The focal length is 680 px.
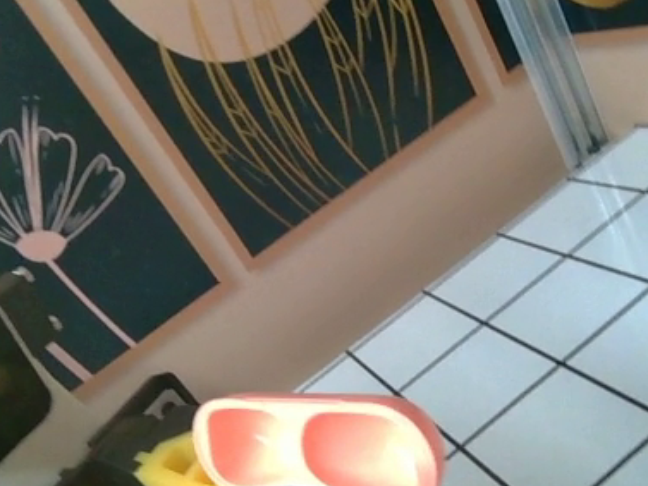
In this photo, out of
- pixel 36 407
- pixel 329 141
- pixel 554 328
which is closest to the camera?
pixel 36 407

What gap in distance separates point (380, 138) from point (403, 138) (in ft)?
0.088

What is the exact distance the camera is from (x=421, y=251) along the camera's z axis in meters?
0.779

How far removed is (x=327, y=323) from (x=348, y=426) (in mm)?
628

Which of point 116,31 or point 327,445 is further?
point 116,31

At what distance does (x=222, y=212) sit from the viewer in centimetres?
68.9

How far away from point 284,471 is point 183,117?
0.561m

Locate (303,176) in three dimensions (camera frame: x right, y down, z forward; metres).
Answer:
(-0.022, -0.069, 0.713)

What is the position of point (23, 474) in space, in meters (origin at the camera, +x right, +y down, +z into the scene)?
(-0.083, 0.064, 0.181)

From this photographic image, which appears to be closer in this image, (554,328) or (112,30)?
(554,328)

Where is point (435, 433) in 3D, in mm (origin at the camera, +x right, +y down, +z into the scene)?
(19, 33, 117)

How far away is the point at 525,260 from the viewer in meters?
0.652

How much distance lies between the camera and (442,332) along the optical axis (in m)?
0.625

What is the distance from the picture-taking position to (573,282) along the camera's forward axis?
1.921ft

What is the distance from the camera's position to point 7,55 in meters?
0.589

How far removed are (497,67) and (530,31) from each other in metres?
0.049

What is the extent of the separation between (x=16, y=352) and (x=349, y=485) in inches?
3.81

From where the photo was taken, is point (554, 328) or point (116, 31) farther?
point (116, 31)

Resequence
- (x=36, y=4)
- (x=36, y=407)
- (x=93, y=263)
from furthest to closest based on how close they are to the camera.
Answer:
(x=93, y=263), (x=36, y=4), (x=36, y=407)

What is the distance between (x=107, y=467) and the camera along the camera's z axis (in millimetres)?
183

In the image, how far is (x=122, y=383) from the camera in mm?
679

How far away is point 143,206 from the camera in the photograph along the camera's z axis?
0.658m

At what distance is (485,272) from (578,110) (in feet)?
0.845
